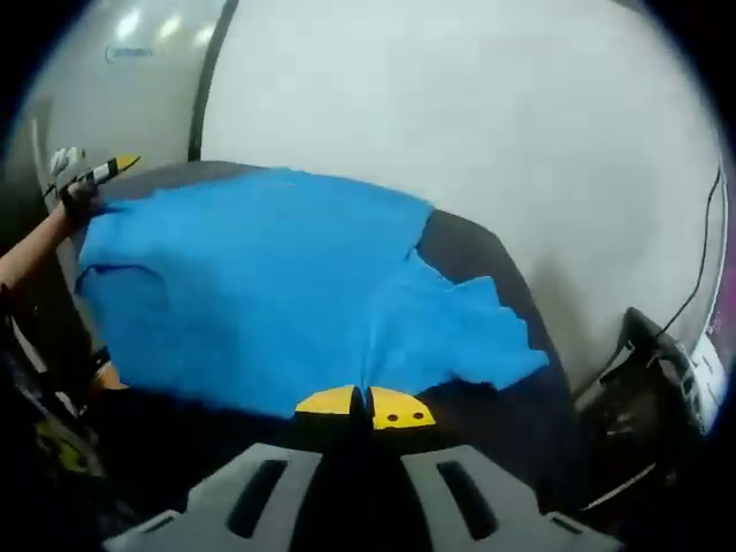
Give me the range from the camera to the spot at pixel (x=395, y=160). 64.3 cm.
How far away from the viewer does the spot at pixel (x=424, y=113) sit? 55.4 cm.
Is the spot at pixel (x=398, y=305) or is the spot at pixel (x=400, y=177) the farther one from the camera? The spot at pixel (x=400, y=177).
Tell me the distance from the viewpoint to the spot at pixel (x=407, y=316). 18.7 cm.
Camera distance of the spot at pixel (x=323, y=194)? 45.2 cm.
